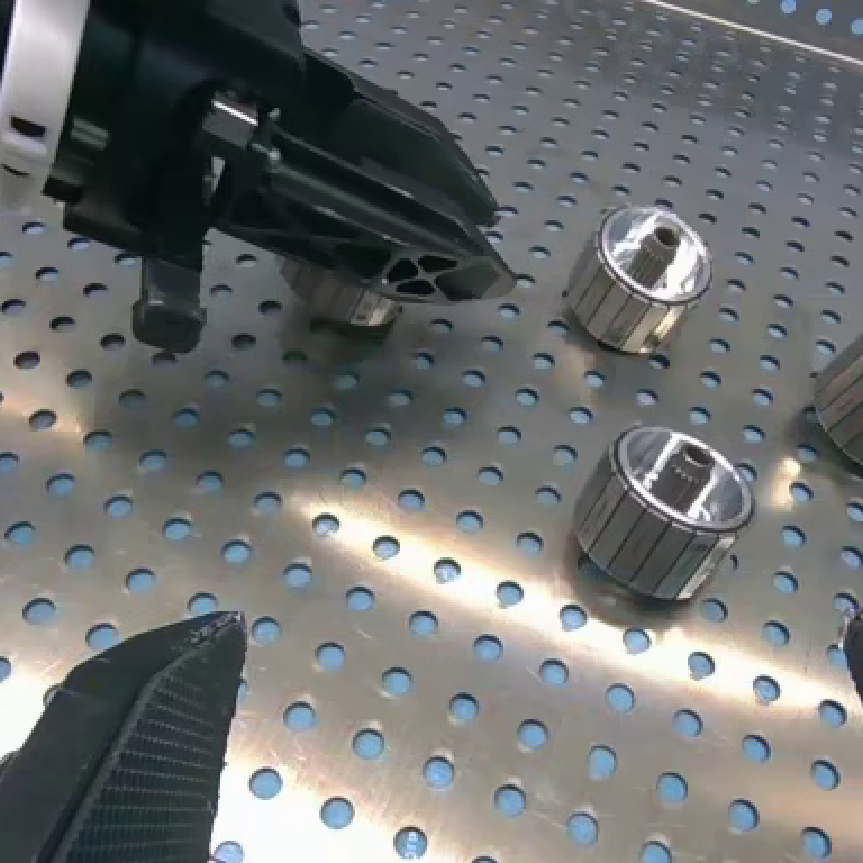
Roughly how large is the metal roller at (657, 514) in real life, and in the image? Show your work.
Real span ≈ 4.3 cm
Opposite edges: (614, 578), (705, 444)
Apparent span = √((705 − 614)² + (578 − 444)²) = 162 px
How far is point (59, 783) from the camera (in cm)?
6.7
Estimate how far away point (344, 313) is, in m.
0.27
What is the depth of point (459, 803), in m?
0.20
